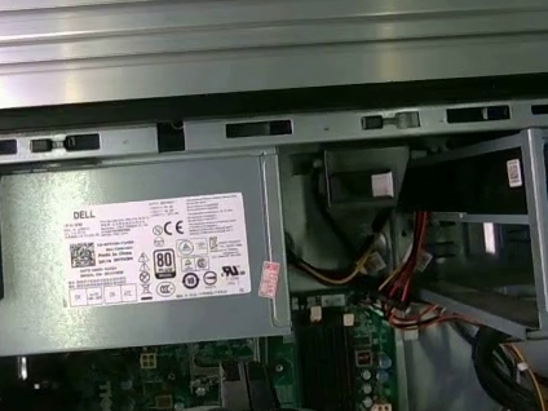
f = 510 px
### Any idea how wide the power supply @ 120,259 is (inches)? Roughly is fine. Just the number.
3

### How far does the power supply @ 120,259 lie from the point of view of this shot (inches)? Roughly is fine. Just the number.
8

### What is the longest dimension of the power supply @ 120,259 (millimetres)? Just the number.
118

